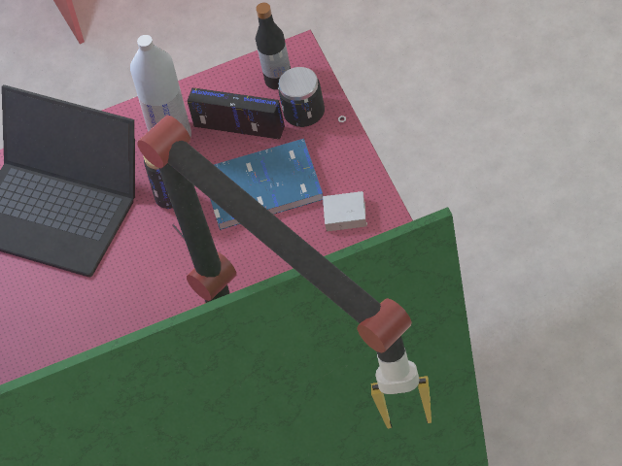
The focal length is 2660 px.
Depth estimate for the laptop at (x=63, y=180), please.
=> The camera sees the laptop at (x=63, y=180) at a depth of 553 cm.
Depth estimate for the jar at (x=300, y=97), please.
=> The camera sees the jar at (x=300, y=97) at a depth of 547 cm.
Depth estimate for the box at (x=236, y=113), please.
=> The camera sees the box at (x=236, y=113) at a depth of 550 cm.
Depth estimate for the bottle at (x=156, y=84), please.
=> The camera sees the bottle at (x=156, y=84) at a depth of 538 cm.
